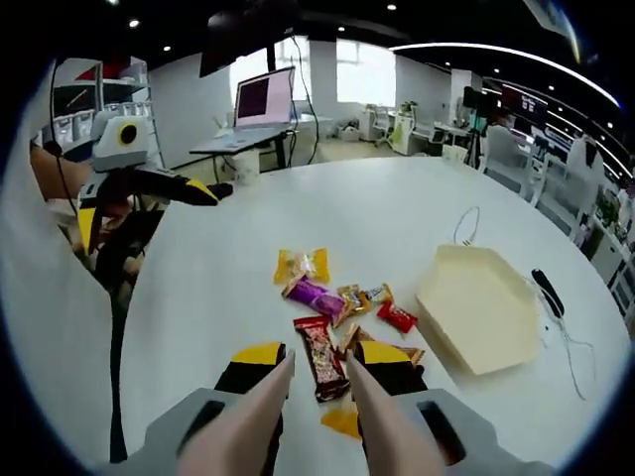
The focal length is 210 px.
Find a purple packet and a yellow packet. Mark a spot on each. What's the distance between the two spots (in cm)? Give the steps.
Purple packet: at (301, 290), depth ≈ 24.5 cm
Yellow packet: at (294, 263), depth ≈ 27.7 cm
Offset in the image plane ≈ 3.2 cm
Depth offset = 27.7 - 24.5 = 3.2 cm
Straight-line distance = √(offset in the image plane² + depth offset²) = √(3.2² + 3.2²) = 4.5 cm
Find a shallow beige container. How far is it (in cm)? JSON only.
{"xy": [479, 306], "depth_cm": 21.8}
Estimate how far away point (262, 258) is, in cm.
31.1
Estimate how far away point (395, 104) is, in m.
4.226
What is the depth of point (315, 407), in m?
0.152
